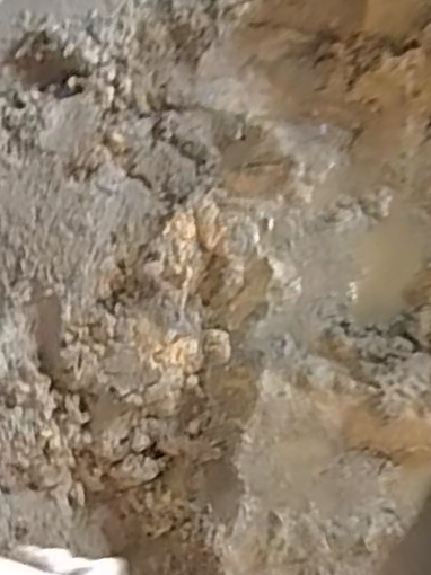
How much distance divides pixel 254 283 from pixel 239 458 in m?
0.273

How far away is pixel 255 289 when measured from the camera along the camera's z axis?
1133 mm

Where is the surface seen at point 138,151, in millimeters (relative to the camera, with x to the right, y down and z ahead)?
(-131, -232, 1234)

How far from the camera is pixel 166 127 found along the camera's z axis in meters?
1.253

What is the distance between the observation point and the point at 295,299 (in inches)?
44.38

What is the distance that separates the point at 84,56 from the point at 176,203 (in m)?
0.332

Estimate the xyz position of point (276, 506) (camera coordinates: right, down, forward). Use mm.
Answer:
(84, 295, 989)

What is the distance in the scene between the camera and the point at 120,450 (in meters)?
1.089

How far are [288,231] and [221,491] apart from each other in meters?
0.423

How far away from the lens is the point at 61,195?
1198 mm

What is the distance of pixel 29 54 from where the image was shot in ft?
4.350

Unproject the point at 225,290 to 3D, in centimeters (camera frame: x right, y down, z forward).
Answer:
(1.6, 0.3, 114.8)

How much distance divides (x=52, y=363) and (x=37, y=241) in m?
0.199

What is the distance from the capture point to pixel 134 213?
120.7cm

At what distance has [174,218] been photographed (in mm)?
1173

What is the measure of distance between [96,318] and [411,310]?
0.488m

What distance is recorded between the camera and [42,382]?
1.118 m
